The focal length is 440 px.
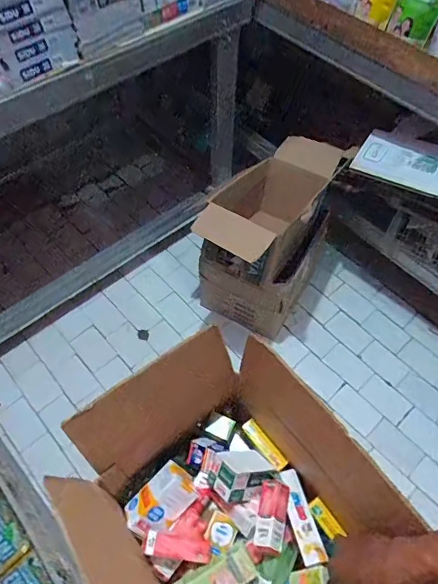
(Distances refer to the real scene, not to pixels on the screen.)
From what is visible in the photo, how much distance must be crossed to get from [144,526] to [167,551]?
0.216 ft

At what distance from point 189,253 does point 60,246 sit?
20.03 inches

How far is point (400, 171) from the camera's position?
1.11 m

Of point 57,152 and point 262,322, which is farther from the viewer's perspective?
point 57,152

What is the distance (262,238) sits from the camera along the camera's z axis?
1.05m

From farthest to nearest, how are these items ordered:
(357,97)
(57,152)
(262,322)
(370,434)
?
(57,152)
(262,322)
(370,434)
(357,97)

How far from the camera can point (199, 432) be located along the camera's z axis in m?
0.77

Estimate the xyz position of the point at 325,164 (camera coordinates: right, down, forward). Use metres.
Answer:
(0.320, -0.384, 1.328)

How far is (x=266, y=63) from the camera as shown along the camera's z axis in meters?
1.30

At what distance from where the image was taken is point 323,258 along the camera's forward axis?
1614 mm

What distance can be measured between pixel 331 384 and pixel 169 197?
943 millimetres

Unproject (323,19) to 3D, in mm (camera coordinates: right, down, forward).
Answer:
(259, -674, 1091)

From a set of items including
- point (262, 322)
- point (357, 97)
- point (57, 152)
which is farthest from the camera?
point (57, 152)

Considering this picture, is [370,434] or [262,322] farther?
[262,322]

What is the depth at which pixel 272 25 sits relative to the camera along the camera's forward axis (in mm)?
1177

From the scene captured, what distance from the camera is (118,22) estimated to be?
958 millimetres

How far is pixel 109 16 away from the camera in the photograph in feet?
3.09

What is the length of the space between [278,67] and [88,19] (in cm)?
58.3

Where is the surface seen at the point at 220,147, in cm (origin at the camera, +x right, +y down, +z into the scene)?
(0.7, -53.4, 162.4)

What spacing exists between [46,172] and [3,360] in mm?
680

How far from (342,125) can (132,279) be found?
2.887 feet

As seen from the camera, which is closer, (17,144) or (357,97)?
(357,97)

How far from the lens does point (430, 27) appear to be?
90.3 centimetres
